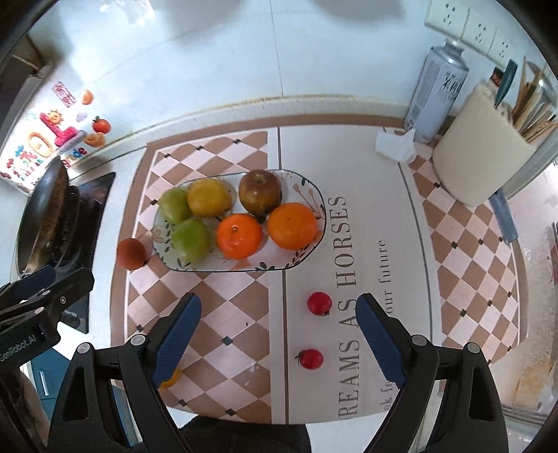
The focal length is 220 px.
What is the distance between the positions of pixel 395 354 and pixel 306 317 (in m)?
0.228

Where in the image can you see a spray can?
[436, 90]

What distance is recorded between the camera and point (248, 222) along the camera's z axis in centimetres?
28.1

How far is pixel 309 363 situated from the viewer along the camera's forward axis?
0.242 meters

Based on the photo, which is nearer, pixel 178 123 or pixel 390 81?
pixel 390 81

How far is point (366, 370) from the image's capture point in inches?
9.69

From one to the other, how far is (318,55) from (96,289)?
25.21 inches

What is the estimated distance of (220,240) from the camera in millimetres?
279

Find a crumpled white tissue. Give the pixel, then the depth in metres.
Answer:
(395, 143), 0.352 metres

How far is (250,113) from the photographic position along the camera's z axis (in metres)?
0.404

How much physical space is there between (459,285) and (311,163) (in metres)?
0.344

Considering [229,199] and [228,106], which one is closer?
[229,199]

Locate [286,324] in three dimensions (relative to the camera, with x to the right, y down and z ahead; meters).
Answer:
(0.012, 0.122, 0.283)

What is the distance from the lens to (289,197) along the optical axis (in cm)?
33.6

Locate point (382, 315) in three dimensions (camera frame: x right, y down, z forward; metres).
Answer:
(0.049, 0.037, 0.087)

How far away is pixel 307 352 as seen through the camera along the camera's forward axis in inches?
9.89

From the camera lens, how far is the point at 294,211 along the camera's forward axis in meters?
0.273

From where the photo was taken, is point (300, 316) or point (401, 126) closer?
point (300, 316)

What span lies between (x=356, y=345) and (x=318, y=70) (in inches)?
18.57
